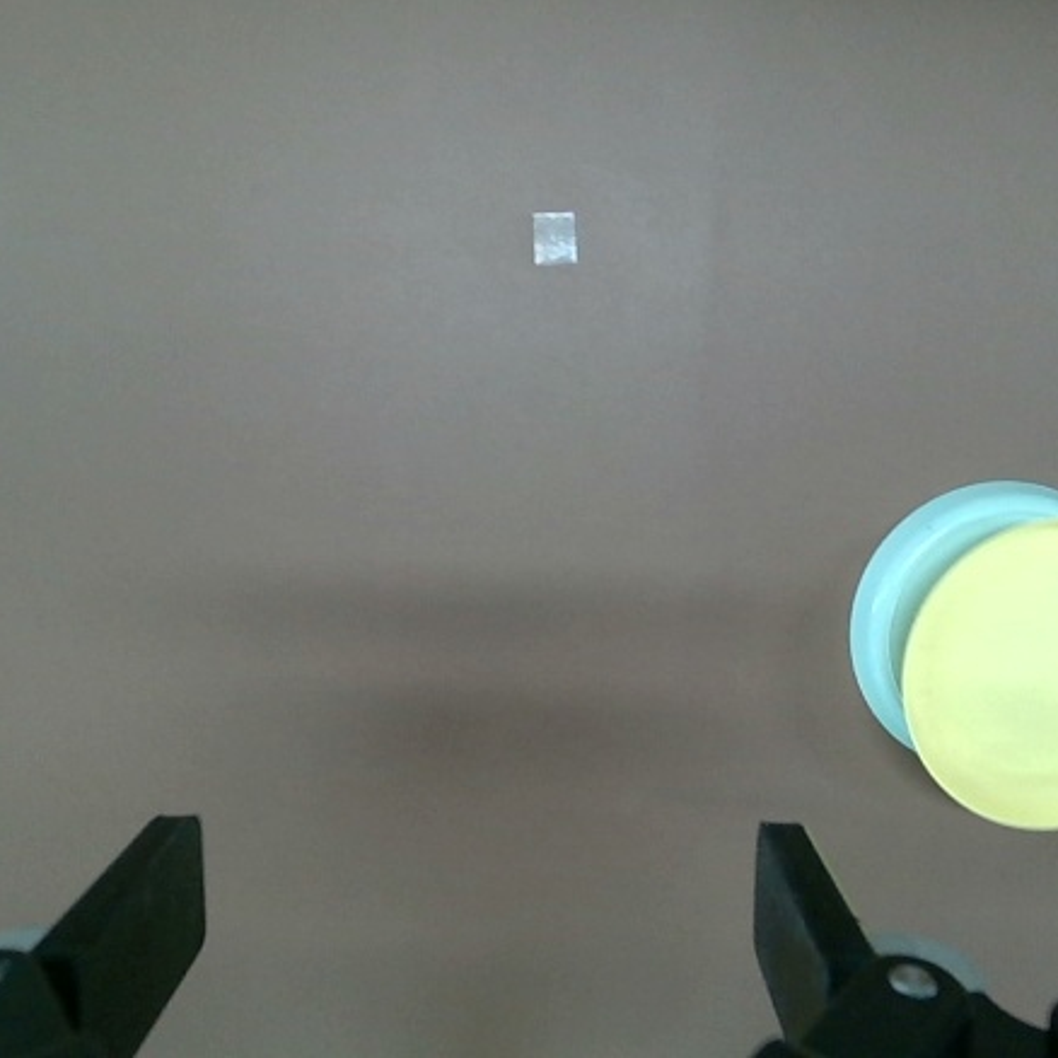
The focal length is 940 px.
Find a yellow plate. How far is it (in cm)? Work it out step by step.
Pixel: (1056, 653)
Edges: (1056, 520), (1056, 827)
Span in pixels = 827 - 520 = 307 px
Real span ≈ 17.0 cm
Distance from the camera = focal length × real span / span in pixels = 940 × 17.0 / 307 = 52.1 cm
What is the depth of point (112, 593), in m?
0.571
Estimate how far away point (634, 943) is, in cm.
59.7
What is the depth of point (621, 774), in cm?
58.5
